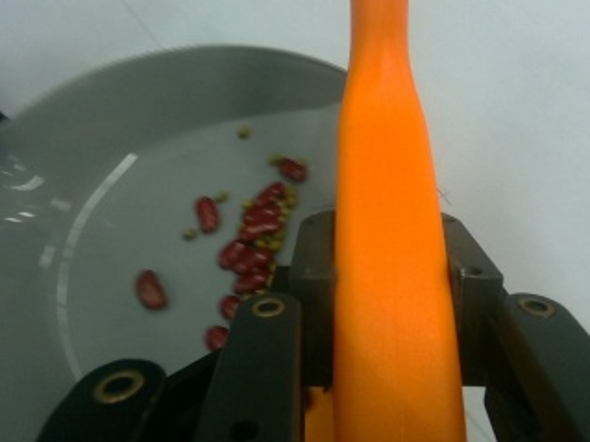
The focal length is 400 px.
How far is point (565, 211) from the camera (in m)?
0.164
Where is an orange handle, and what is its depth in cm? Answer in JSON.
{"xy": [398, 383], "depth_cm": 6.9}
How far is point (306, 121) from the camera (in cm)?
19.5
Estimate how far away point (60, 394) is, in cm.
13.7
